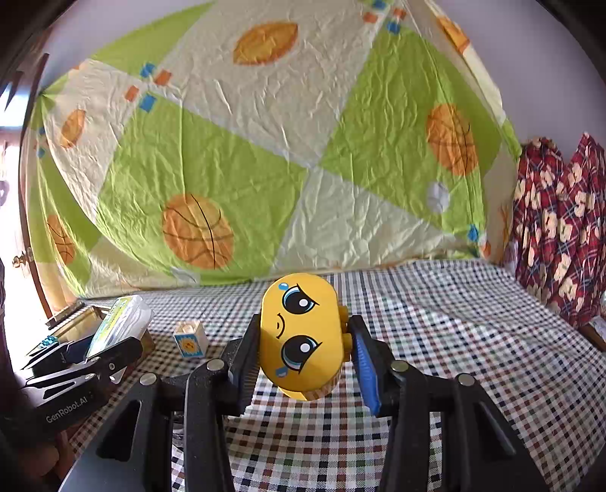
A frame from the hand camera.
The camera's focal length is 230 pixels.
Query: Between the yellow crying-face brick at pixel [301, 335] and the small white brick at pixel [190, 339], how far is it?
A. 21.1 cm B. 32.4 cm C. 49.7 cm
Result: A.
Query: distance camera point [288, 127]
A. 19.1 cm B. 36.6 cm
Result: B.
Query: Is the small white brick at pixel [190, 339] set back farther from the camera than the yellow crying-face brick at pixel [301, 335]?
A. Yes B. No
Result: A.
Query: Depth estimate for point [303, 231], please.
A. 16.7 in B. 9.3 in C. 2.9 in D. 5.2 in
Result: A.
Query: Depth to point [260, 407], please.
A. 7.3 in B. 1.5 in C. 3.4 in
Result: A.
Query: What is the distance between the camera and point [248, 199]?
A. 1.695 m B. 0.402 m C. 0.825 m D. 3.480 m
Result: B.
